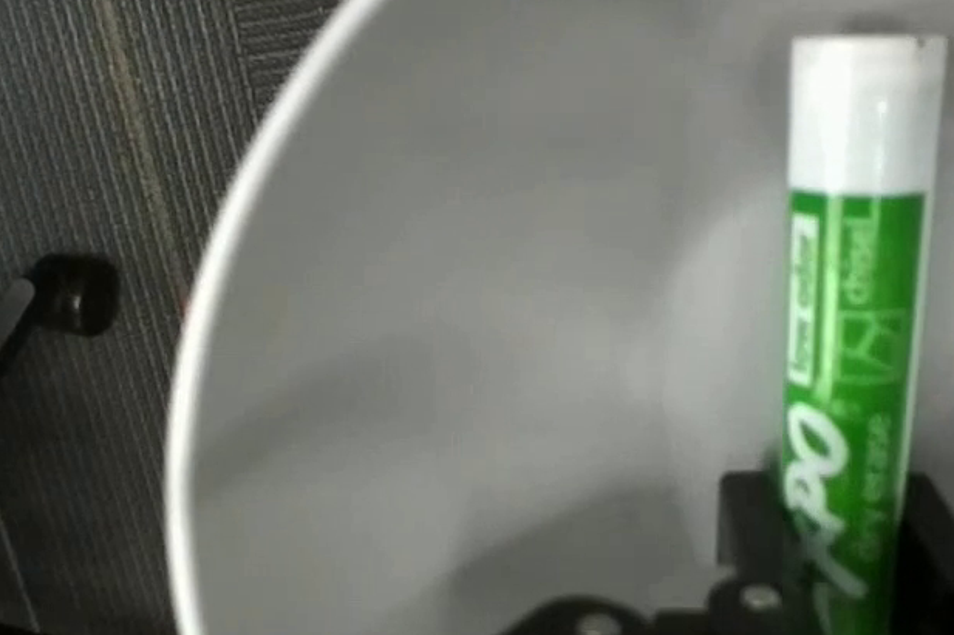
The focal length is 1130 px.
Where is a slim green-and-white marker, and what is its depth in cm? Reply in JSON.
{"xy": [862, 315], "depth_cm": 14.0}
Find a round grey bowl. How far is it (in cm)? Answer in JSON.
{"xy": [487, 269], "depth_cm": 13.6}
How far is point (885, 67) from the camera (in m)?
0.130
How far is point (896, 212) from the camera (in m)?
0.136
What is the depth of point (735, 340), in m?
0.168
